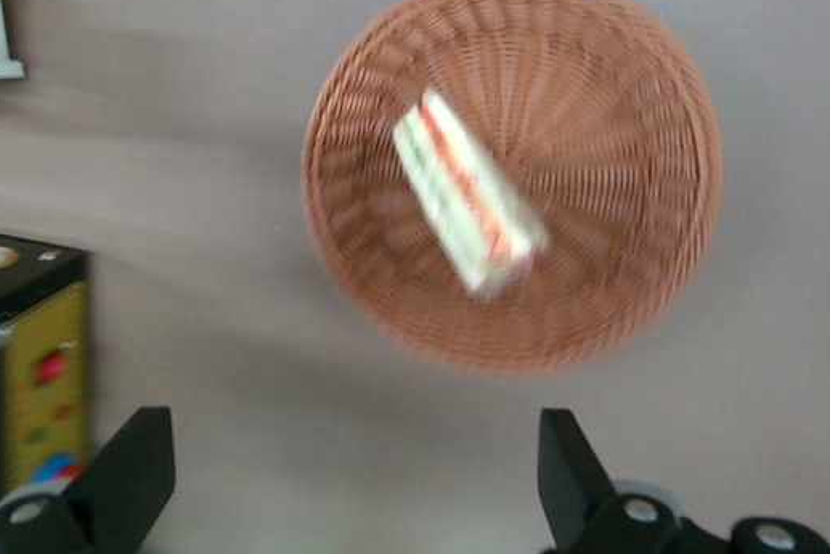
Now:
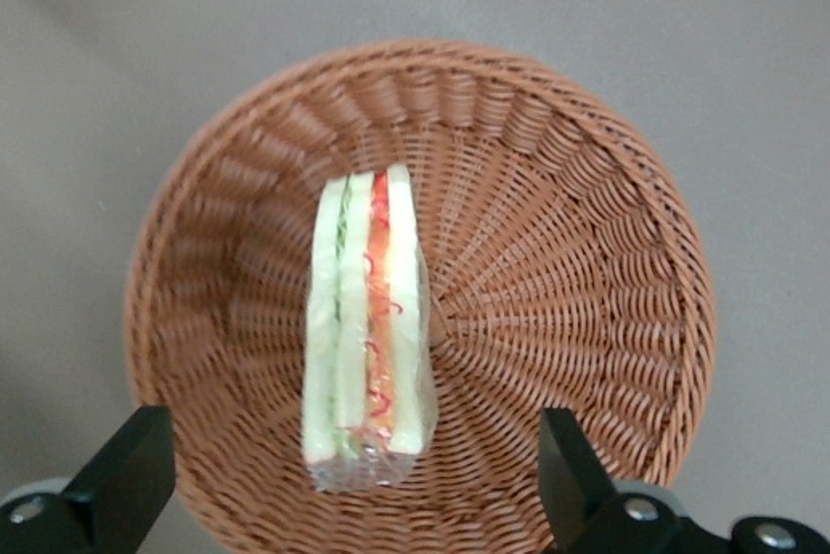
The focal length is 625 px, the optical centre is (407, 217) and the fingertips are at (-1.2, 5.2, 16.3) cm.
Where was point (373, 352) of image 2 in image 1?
[473, 211]
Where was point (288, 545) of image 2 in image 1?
[478, 346]
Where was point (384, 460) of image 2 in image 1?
[512, 266]
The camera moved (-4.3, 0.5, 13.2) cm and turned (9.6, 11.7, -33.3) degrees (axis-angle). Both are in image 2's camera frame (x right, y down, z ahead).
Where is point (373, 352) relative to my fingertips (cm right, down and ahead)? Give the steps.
In image 1: (473, 211)
Lens distortion: small
With the camera's turn undone = (473, 211) rotated by (-9.6, -11.7, 33.3) degrees = (314, 312)
Disparity in x = 314 − 373 = -59 px
Pixels from centre = 314 − 407 = -93 px
Depth = (focal length × move right − pixels from centre × move ahead) ÷ disparity = (625 × (-4.3) − (-93) × 13.2) ÷ (-59) = (-2687.5 − (-1227.6)) ÷ (-59) = -1459.9 ÷ (-59) = 24.7 cm
Right of the camera = (x − centre x) × depth ÷ focal length = (373 − 407) × 24.7 ÷ 625 = -1.3 cm
Down from the camera = (y − centre y) × depth ÷ focal length = (352 − 217) × 24.7 ÷ 625 = 5.3 cm
Offset = (right, down, depth) − fingertips = (-1.3, 5.3, 24.7) − (-1.2, 5.2, 16.3) = (-0.1, 0.1, 8.4) cm
Between the fingers? no
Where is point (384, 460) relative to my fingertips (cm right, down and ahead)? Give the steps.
In image 1: (512, 266)
Lens distortion: small
With the camera's turn undone = (512, 266) rotated by (-9.6, -11.7, 33.3) degrees = (316, 382)
Disparity in y = 382 − 460 = -78 px
Pixels from centre = 382 − 217 = 165 px
Depth = (focal length × move down − pixels from centre × move ahead) ÷ disparity = (625 × 0.5 − 165 × 13.2) ÷ (-78) = (312.5 − 2178) ÷ (-78) = -1865.5 ÷ (-78) = 23.9 cm
Right of the camera = (x − centre x) × depth ÷ focal length = (384 − 407) × 23.9 ÷ 625 = -0.9 cm
Down from the camera = (y − centre y) × depth ÷ focal length = (460 − 217) × 23.9 ÷ 625 = 9.3 cm
Offset = (right, down, depth) − fingertips = (-0.9, 9.3, 23.9) − (-1.2, 5.2, 16.3) = (0.3, 4.1, 7.6) cm
Between the fingers? no
